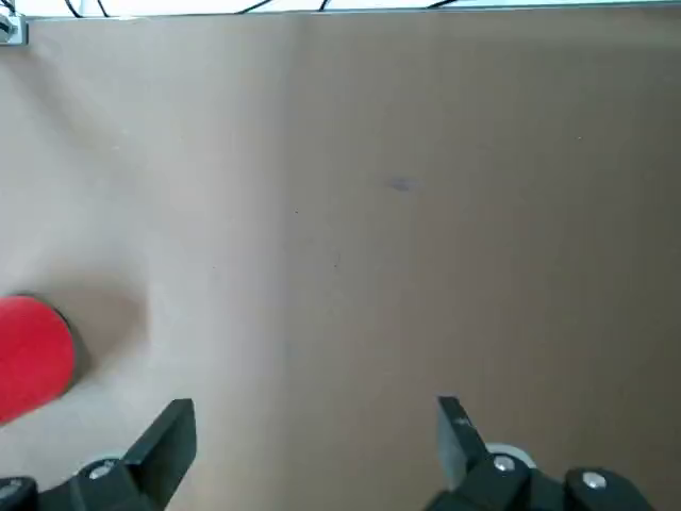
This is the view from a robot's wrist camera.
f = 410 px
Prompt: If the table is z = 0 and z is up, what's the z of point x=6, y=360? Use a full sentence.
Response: Point x=6, y=360 is 141 mm above the table.

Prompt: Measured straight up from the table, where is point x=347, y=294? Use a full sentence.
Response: Measured up from the table, point x=347, y=294 is at 0 mm.

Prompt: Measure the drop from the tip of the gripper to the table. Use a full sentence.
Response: The fingertips are 480 mm off the table.

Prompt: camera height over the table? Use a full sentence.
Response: The lens's height over the table is 632 mm.

